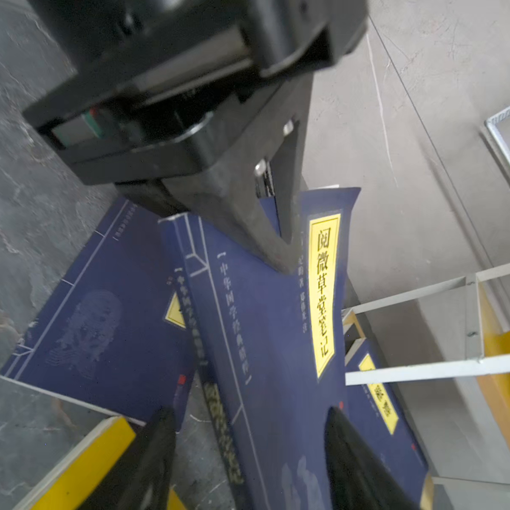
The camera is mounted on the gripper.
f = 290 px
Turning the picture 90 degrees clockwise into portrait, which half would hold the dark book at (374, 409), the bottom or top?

bottom

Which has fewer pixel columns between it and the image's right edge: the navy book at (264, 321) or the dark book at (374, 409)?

the dark book

